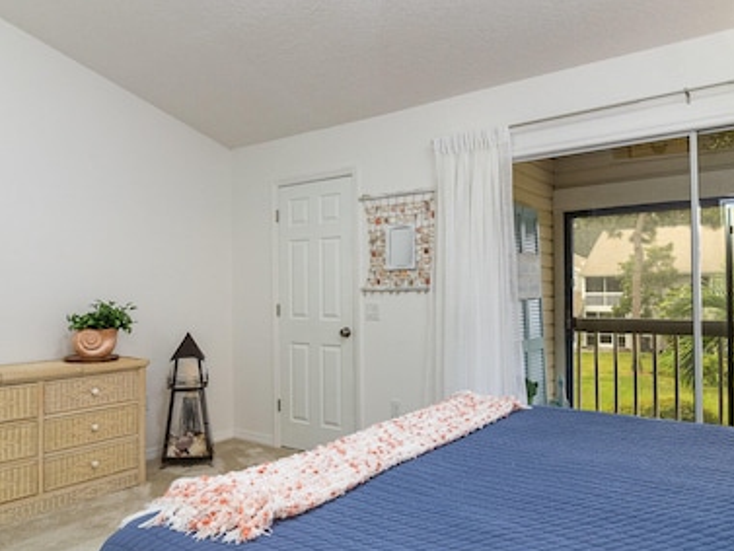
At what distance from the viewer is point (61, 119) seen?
143 inches

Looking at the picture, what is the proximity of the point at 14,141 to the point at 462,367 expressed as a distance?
298 cm

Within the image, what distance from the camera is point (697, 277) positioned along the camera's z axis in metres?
3.21

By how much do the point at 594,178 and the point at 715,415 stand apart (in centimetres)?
162

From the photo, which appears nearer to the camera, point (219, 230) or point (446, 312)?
point (446, 312)

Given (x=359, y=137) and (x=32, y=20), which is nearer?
(x=32, y=20)

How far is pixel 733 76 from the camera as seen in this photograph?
9.71 ft

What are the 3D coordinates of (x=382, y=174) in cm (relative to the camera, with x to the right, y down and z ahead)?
(9, -67, 403)

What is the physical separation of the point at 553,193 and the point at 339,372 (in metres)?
1.95

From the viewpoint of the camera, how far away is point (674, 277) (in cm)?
366

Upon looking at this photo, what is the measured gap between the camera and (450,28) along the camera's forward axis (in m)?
3.09

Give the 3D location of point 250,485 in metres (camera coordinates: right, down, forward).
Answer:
(-0.27, 0.48, 1.31)

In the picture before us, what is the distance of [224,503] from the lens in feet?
3.94

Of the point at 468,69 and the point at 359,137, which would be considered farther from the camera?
the point at 359,137

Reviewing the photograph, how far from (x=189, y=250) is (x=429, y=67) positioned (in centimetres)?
220

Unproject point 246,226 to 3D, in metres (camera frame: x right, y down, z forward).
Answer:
(-0.98, -0.39, 4.70)

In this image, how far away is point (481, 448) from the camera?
6.09ft

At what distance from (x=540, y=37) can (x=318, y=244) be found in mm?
1962

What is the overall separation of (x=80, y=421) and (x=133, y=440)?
387mm

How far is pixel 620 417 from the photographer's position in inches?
93.0

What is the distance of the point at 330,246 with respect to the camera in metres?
4.27
